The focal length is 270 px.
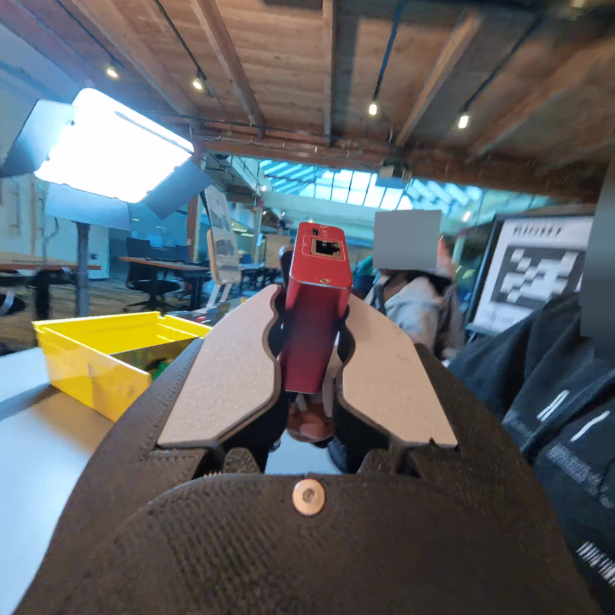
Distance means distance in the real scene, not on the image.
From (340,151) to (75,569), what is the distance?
5669mm

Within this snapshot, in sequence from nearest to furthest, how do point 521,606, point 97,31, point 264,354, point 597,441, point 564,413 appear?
point 521,606 < point 264,354 < point 597,441 < point 564,413 < point 97,31

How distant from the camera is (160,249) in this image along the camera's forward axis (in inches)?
193.84

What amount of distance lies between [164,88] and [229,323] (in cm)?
539.5

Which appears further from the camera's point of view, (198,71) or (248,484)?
(198,71)

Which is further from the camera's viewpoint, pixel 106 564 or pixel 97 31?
pixel 97 31

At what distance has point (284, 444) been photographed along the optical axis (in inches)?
15.07

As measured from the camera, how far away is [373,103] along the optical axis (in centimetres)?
364.9

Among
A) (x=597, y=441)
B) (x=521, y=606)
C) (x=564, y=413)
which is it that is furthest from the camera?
(x=564, y=413)

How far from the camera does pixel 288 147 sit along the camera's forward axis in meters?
5.011

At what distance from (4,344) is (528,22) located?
504.7 centimetres

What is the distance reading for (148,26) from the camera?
127.31 inches

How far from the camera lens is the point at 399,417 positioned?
6.8 centimetres

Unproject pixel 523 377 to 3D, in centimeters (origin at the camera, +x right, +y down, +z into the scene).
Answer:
(26.4, 8.6, 32.5)

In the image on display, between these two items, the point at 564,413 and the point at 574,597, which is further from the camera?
the point at 564,413

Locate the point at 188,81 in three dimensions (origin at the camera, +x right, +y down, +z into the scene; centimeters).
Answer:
(-176.2, -335.1, 412.8)

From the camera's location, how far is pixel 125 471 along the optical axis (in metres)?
0.057

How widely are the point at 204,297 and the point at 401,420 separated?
5.232 metres

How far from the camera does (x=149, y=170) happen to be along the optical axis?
65.0cm

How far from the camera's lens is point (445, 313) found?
97.3 centimetres

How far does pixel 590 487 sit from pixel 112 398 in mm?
508

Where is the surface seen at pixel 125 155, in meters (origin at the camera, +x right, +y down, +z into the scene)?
(-0.388, -0.323, 0.589)
